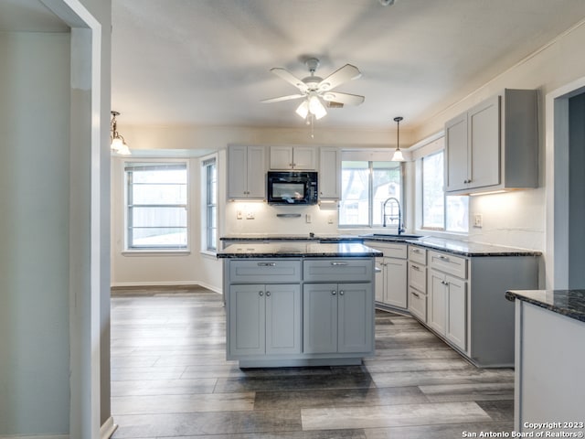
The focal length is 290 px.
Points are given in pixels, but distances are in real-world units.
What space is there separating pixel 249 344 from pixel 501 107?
2729 millimetres

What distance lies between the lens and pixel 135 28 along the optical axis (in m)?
2.09

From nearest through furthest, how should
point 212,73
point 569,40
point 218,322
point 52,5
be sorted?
1. point 52,5
2. point 569,40
3. point 212,73
4. point 218,322

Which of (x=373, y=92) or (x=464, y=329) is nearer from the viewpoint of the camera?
(x=464, y=329)

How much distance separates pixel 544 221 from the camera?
2293mm

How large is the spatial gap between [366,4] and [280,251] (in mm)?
1734

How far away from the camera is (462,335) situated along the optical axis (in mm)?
2424

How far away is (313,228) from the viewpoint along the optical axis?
4.59 m

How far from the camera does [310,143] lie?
4.58 meters

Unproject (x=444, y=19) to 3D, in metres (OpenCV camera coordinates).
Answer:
(1.03, -1.35, 1.99)

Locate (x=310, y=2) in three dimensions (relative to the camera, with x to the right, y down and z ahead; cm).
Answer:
(11, -134, 181)

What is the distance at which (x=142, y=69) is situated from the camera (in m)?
2.69

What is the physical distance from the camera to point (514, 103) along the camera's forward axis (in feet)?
7.70

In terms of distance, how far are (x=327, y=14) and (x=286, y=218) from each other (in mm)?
2961

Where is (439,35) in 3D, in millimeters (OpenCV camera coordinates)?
(1083, -1359, 2166)

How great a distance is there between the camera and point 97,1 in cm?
148

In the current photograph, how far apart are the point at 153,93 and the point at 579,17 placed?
12.1ft

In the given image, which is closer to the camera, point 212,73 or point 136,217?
point 212,73

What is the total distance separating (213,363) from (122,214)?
368cm

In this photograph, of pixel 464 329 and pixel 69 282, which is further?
pixel 464 329

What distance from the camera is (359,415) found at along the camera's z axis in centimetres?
175

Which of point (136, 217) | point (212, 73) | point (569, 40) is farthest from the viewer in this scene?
point (136, 217)

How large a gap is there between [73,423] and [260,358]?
3.71 ft
